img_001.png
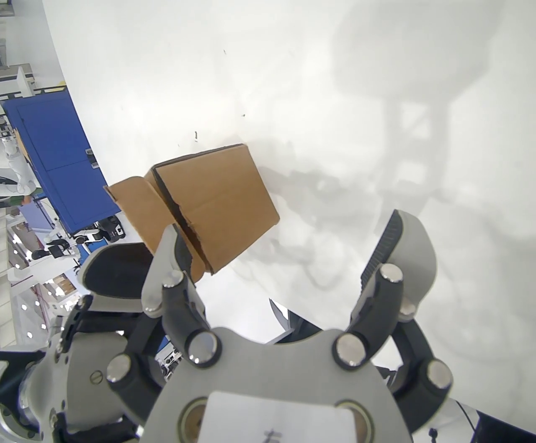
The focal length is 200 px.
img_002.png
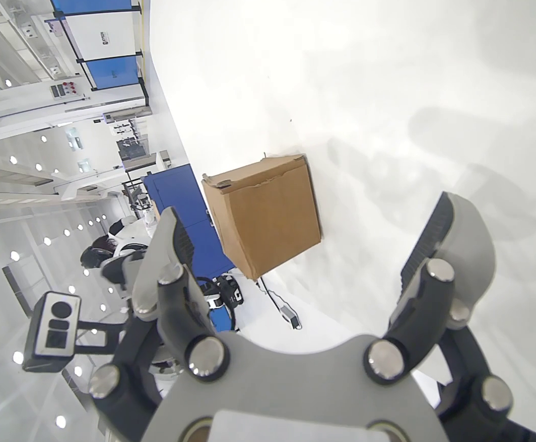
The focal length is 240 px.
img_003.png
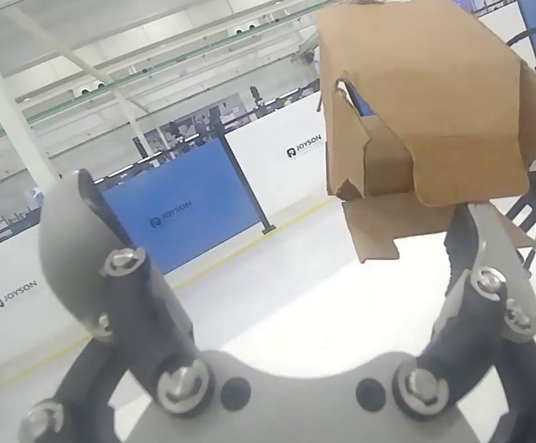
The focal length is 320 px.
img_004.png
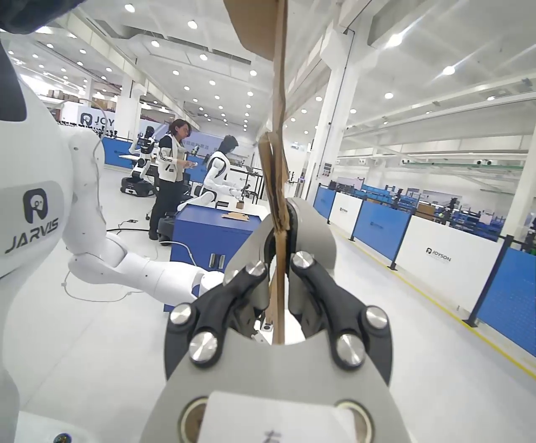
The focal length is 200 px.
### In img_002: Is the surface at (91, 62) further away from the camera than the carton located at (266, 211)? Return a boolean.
True

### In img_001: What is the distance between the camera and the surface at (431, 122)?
Its depth is about 0.098 m.

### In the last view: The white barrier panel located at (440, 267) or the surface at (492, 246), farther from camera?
The white barrier panel located at (440, 267), it's more distant.

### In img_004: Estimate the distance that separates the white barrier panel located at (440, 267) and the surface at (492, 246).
About 0.783 m, straight-line.

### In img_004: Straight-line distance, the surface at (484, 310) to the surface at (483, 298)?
About 0.148 m.

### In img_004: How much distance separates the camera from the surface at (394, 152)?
Estimated at 6.430 m.

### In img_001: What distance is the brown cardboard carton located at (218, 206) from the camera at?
About 0.147 m from the camera.

